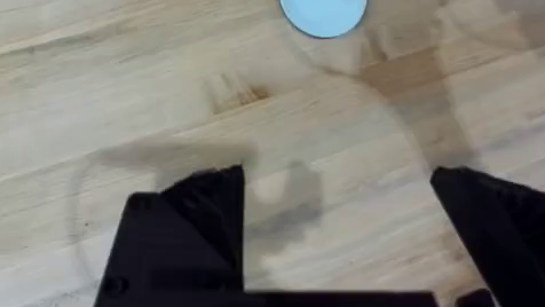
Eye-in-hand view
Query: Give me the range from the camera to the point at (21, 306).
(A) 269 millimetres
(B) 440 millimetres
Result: B
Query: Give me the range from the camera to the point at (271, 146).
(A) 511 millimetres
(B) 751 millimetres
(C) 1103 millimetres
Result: A
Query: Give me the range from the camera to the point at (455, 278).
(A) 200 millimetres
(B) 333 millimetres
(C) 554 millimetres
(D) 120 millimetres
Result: C
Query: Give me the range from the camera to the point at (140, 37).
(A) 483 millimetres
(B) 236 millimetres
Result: A
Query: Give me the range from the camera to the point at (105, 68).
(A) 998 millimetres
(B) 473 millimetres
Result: B
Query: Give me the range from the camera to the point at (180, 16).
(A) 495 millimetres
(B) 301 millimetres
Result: A
